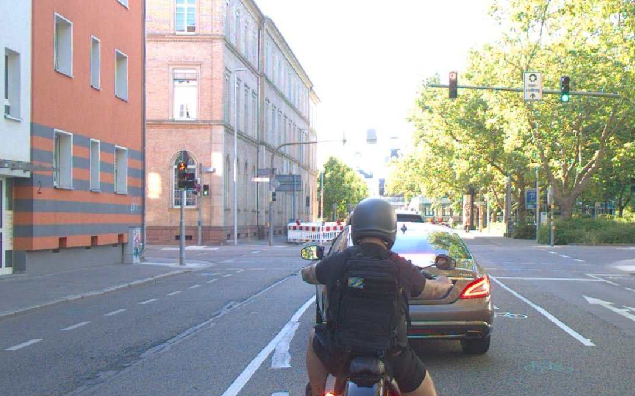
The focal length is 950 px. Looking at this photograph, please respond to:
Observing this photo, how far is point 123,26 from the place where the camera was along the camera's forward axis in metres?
29.7

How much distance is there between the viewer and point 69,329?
13664mm

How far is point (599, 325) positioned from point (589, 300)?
437cm

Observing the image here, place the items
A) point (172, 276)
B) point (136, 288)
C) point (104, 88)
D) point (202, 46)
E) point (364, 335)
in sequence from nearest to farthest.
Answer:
1. point (364, 335)
2. point (136, 288)
3. point (172, 276)
4. point (104, 88)
5. point (202, 46)

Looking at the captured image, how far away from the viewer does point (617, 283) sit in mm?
22538

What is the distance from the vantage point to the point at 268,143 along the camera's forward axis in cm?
6407

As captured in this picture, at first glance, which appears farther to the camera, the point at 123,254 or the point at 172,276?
the point at 123,254

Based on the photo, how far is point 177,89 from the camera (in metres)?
49.5

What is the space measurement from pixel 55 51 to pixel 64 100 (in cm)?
123

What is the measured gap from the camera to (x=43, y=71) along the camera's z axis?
915 inches

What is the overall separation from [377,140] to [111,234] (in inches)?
1010

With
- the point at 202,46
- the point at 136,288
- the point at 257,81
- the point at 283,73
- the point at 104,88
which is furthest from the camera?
the point at 283,73

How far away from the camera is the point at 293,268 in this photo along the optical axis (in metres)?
28.8

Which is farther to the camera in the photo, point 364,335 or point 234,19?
point 234,19

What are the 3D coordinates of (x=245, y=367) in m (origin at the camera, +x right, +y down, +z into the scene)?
(-0.73, 1.67, 9.86)

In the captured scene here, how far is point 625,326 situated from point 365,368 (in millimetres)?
9492

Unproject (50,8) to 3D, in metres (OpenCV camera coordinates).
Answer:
(-6.39, -4.36, 23.71)

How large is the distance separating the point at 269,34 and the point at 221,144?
16763mm

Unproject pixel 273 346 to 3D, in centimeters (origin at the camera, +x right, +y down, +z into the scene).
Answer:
(-52, 170, 1141)

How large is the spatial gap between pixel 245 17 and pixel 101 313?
41687 mm

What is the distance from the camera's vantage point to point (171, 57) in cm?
4929

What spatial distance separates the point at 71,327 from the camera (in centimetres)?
1392

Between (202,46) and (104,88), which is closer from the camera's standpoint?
(104,88)
